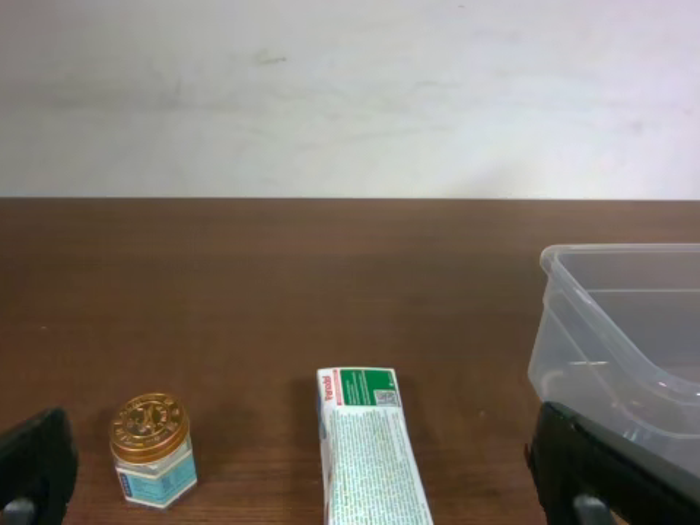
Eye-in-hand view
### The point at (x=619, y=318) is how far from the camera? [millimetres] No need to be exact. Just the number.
352

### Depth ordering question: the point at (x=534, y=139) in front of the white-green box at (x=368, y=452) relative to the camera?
no

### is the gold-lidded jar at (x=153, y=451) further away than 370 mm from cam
no

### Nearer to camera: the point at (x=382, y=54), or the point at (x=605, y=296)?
point at (x=605, y=296)

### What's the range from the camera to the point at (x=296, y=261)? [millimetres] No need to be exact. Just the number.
485

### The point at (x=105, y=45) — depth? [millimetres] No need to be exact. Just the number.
514

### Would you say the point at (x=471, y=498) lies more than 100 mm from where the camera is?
yes

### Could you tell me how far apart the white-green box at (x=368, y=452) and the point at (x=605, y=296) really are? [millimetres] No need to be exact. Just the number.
202

